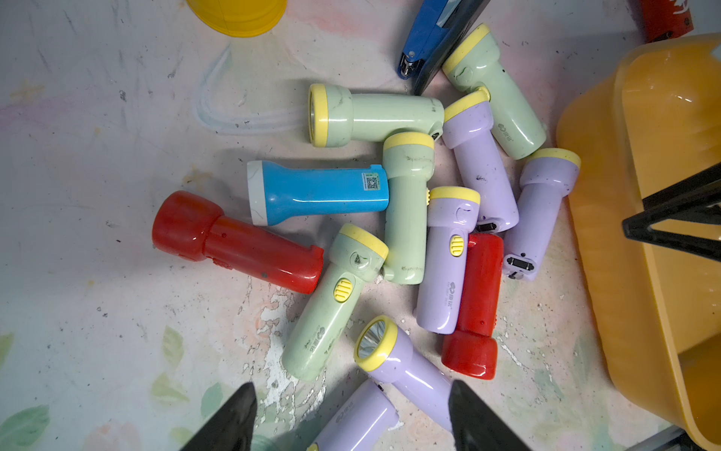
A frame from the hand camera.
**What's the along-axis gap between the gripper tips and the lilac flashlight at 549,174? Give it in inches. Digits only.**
7.1

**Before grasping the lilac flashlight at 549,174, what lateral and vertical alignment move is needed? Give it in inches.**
right 7.5, then up 1.2

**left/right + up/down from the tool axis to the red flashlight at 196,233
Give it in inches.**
left 4.5, then up 0.4

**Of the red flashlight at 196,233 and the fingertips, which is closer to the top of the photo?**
the red flashlight at 196,233

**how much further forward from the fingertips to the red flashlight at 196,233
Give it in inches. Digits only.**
4.1

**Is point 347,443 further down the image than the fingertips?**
yes

